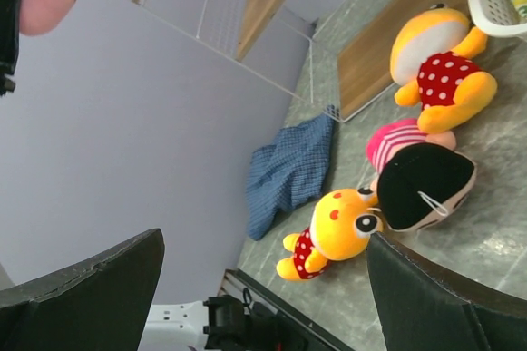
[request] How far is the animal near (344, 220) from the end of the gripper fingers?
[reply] approximately 36.8cm
